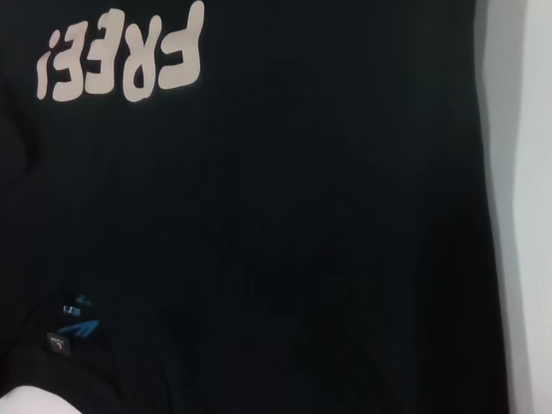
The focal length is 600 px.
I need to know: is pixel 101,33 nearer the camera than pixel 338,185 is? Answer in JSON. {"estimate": false}
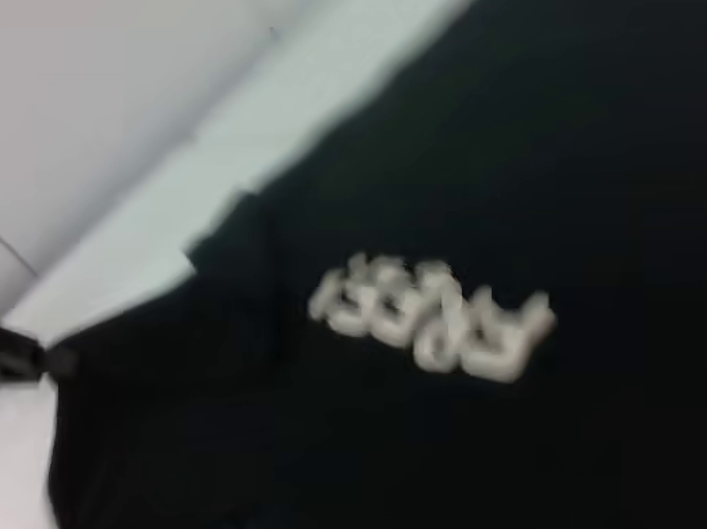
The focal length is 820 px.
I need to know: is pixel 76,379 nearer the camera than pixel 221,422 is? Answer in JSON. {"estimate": false}
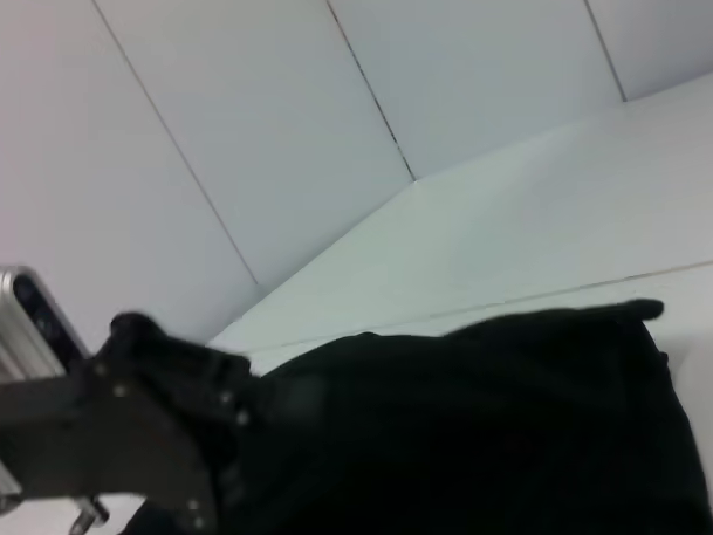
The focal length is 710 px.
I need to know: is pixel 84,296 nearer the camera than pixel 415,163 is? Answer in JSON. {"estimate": true}
